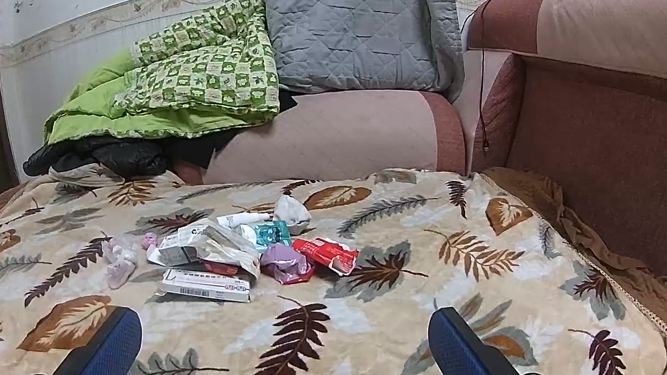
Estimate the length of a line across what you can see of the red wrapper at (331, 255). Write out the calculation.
Actual span: about 9.2 cm
Edge pixels: (294, 240), (355, 265)
Span in the image = sqrt((355 - 294)^2 + (265 - 240)^2) = 66 px
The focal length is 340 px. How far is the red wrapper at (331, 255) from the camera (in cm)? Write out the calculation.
Depth = focal length * actual span / span in the image = 340 * 9.2 / 66 = 47.4 cm
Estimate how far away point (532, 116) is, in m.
0.700
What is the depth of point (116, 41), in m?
1.003
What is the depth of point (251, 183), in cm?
82.0
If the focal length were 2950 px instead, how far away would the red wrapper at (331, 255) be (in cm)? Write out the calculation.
Depth = focal length * actual span / span in the image = 2950 * 9.2 / 66 = 411.2 cm
